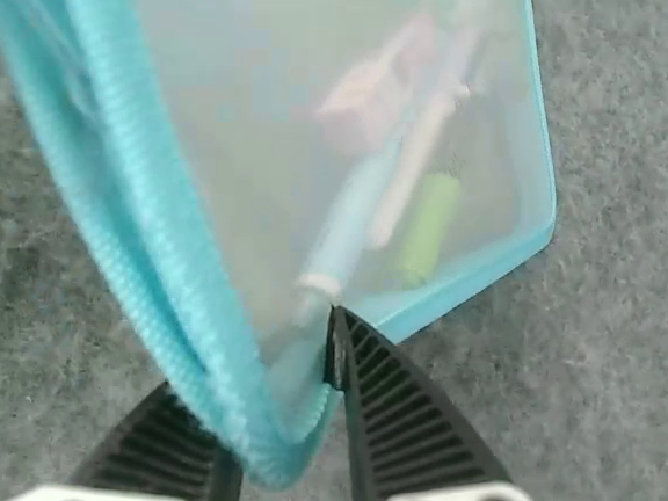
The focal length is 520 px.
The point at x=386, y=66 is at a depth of 21 cm.
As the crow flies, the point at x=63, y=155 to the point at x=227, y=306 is 4 cm.
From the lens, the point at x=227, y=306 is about 9 cm away.
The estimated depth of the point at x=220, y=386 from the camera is 9 cm.
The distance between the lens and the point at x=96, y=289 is 19 cm.
